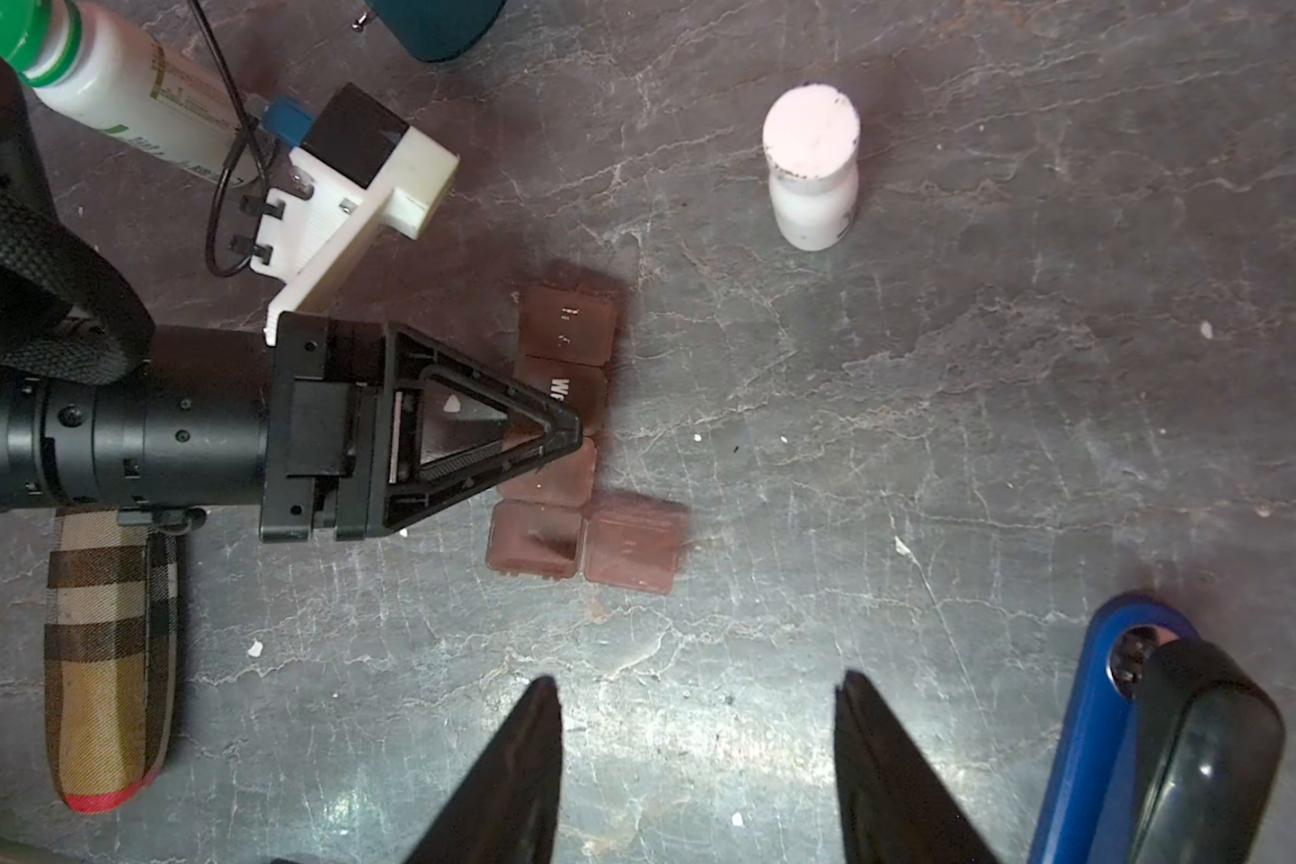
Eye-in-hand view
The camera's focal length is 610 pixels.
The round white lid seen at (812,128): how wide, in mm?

roughly 31 millimetres

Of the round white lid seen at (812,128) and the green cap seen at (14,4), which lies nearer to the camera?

the round white lid

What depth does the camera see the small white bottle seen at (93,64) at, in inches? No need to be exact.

roughly 10 inches

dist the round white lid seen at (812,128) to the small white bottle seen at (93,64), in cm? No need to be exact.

roughly 31 centimetres

